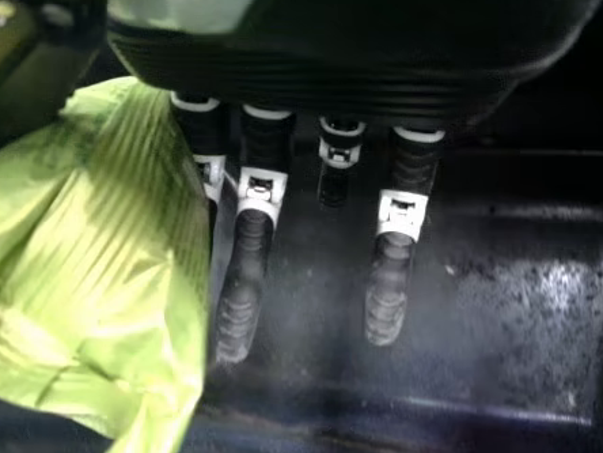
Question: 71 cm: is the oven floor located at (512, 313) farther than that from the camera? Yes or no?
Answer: No

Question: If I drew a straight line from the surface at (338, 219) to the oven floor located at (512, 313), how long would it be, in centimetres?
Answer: It comes to 13.1 cm.

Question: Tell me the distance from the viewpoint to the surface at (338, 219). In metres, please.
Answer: It's 0.338 m away.

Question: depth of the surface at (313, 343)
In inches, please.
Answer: I'd say 12.9 in.

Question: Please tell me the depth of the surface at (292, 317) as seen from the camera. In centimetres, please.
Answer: 33.6 cm.

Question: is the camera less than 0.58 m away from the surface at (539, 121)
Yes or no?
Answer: Yes

